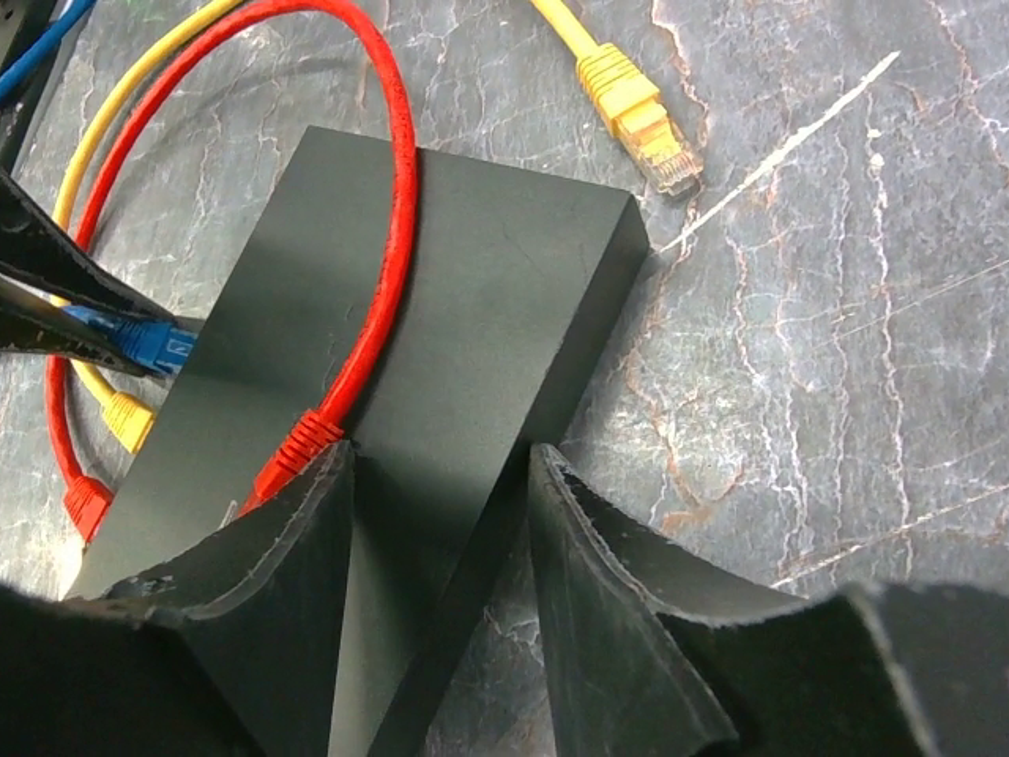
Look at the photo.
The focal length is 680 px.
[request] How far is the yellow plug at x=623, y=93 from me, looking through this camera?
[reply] Approx. 17.0 cm
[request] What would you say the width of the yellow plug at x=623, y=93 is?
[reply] Approx. 1.2 cm
